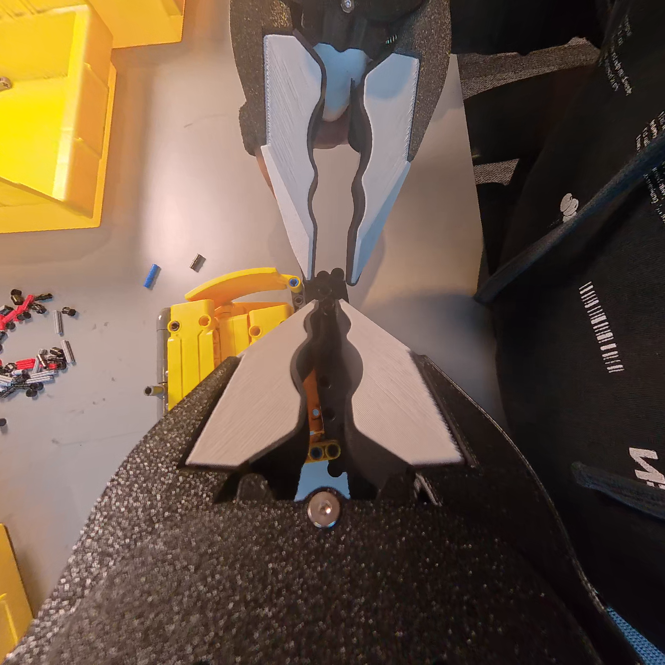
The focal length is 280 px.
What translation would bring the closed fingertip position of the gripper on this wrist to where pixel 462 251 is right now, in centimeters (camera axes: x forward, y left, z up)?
(9.6, -11.6, 5.8)

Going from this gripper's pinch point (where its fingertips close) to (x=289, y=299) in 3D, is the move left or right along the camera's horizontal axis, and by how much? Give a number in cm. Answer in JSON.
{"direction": "left", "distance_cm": 4.0}

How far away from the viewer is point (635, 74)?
135 mm

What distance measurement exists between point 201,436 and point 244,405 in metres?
0.013

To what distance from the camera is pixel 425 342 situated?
241mm

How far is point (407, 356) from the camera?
0.097 m

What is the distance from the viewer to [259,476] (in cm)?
6.0

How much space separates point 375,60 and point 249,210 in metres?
0.176

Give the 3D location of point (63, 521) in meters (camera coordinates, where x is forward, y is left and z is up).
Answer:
(0.247, 0.238, -0.167)

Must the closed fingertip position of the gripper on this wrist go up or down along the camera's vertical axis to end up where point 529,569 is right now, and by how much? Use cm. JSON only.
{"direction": "down", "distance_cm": 5.3}

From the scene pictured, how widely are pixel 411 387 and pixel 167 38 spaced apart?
45.2cm

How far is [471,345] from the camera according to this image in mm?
237

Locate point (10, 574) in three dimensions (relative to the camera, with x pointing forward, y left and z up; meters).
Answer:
(0.233, 0.269, -0.202)

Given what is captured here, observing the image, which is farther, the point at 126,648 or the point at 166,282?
the point at 166,282

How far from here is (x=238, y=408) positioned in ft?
0.253

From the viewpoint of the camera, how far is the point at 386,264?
0.832 ft

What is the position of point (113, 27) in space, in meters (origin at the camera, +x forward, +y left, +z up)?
(0.293, 0.231, 0.320)

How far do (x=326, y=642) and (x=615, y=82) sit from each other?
25.0 cm

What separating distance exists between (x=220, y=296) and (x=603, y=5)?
0.336 m

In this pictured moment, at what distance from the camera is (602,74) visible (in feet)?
0.504

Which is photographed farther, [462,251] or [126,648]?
[462,251]

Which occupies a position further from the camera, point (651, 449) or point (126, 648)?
point (651, 449)

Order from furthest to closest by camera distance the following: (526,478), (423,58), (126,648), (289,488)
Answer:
1. (289,488)
2. (423,58)
3. (526,478)
4. (126,648)

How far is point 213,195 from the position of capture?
28.0 centimetres

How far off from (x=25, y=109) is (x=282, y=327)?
17.91 inches

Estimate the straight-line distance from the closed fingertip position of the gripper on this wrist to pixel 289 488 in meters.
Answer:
0.147

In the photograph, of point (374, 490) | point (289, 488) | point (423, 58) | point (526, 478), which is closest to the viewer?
point (526, 478)
